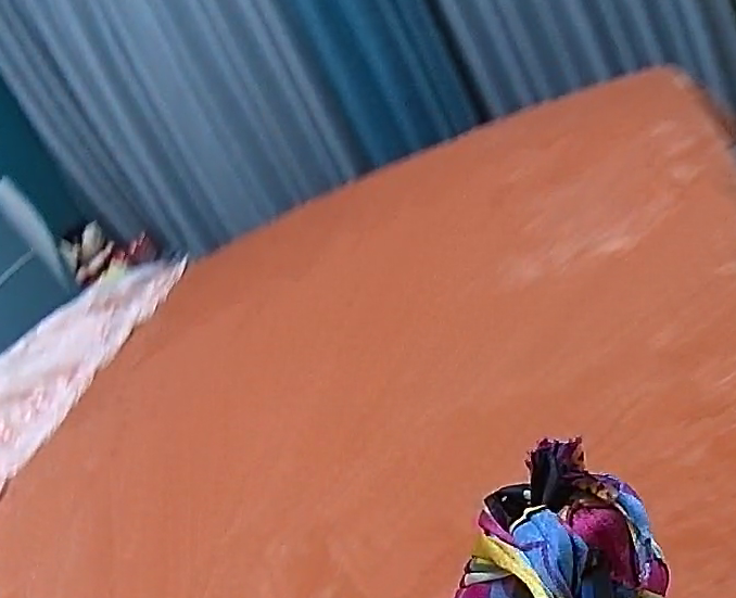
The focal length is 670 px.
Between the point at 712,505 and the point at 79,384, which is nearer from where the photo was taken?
the point at 712,505

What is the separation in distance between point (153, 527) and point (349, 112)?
5.212ft

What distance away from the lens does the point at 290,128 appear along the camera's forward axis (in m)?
2.219

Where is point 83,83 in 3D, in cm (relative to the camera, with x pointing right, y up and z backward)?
(-111.3, 82.5, -229.8)

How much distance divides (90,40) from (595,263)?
7.182ft

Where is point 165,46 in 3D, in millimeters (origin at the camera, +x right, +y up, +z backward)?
(-746, 879, -2170)

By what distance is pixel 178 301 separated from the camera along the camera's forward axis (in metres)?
1.699

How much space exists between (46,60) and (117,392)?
1.665 metres

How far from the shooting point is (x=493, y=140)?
1396mm

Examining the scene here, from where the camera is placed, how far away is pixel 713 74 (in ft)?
5.592

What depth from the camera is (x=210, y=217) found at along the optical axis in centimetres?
246.6

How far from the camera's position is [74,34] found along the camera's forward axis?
2.201 meters

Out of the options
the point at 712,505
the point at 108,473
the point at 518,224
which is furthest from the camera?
the point at 108,473

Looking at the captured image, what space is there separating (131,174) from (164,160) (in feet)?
0.551

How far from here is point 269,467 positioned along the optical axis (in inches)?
28.72

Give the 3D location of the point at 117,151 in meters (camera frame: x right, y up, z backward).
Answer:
(-0.976, 0.575, -2.414)

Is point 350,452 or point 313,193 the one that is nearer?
point 350,452

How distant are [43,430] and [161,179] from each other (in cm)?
121.0

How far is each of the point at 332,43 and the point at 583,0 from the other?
0.752 metres

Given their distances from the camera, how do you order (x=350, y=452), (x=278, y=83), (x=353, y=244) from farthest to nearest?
1. (x=278, y=83)
2. (x=353, y=244)
3. (x=350, y=452)

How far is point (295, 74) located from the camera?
2101 mm

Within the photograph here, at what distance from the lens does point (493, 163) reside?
1.237 meters
